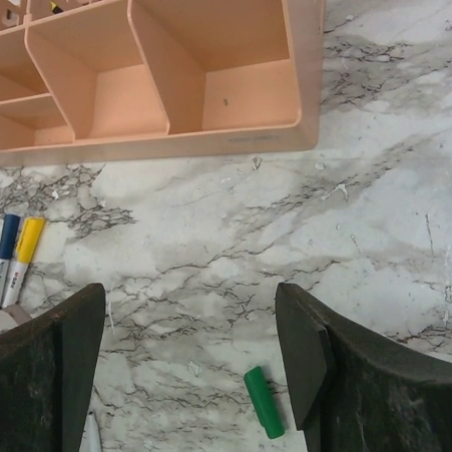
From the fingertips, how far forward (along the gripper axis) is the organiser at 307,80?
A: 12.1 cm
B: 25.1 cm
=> A: 12.1 cm
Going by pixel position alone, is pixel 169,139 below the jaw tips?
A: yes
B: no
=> B: no
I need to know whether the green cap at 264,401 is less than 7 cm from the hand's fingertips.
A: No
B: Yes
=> A: No
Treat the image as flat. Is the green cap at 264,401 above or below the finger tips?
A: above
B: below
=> B: below
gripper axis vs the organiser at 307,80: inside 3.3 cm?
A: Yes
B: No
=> B: No
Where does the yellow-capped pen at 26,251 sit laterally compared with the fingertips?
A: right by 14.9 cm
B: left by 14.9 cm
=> B: left by 14.9 cm
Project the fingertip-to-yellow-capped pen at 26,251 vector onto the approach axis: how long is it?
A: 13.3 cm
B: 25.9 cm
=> A: 13.3 cm
